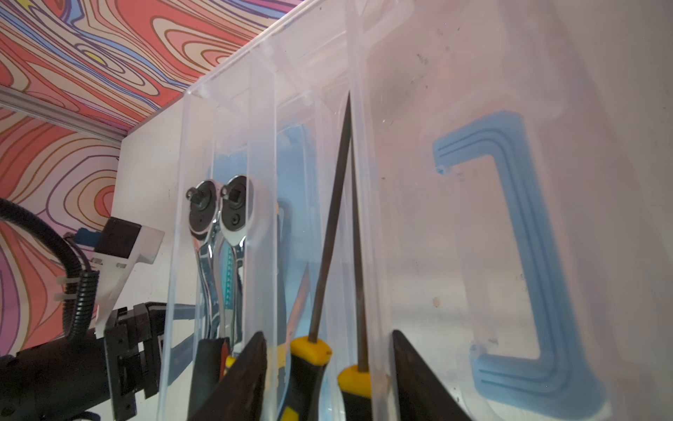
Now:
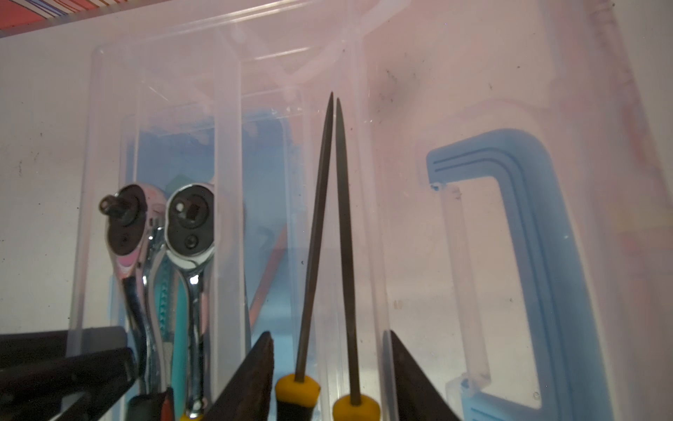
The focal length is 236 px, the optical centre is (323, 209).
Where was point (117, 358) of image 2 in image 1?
moved
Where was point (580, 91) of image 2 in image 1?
out of view
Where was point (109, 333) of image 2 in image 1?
moved
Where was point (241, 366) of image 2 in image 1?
on the gripper
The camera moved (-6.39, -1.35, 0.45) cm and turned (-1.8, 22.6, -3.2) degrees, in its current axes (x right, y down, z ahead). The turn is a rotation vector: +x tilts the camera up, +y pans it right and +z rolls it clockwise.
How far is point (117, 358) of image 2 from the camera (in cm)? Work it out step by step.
Match in image 1: it moved, so can't triangulate
Depth ≈ 9.3 cm
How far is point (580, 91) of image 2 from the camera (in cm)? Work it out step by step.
Match in image 1: out of view, so can't triangulate
Depth ≈ 22.6 cm
